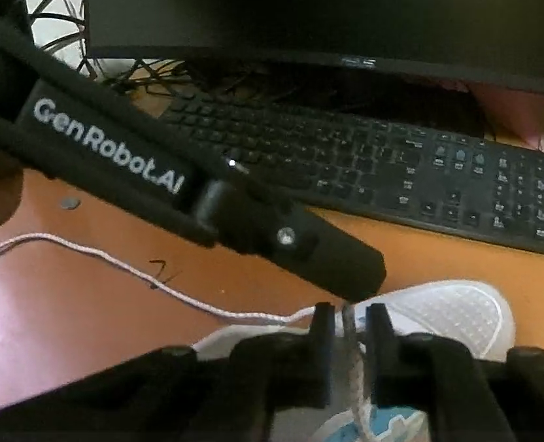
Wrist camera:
<question>What is the depth value of the point at column 488, row 82?
(A) 60.1 centimetres (B) 36.1 centimetres</question>
<answer>(B)</answer>
<question>distance the point at column 488, row 82 and the point at column 415, row 375
(A) 5.7 centimetres (B) 33.9 centimetres (C) 10.4 centimetres (D) 18.7 centimetres</question>
<answer>(B)</answer>
<question>The point at column 294, row 87 vs the point at column 415, row 375, which is nearer the lens?
(A) the point at column 294, row 87 (B) the point at column 415, row 375</question>
<answer>(B)</answer>
<question>How far apart are the point at column 61, row 152 and the point at column 121, row 114 in real space, point to point?</question>
<answer>1.3 centimetres</answer>
<question>At what distance from the camera does the point at column 121, row 114 appear?
(A) 6.0 centimetres (B) 8.4 centimetres</question>
<answer>(B)</answer>
<question>Which is the more faraway one, the point at column 87, row 418 or the point at column 193, row 231?
(A) the point at column 193, row 231 (B) the point at column 87, row 418</question>
<answer>(A)</answer>
<question>How far are the point at column 193, row 231 and the point at column 87, row 418 from each other?
(A) 4.3 centimetres (B) 7.9 centimetres (C) 14.5 centimetres</question>
<answer>(A)</answer>
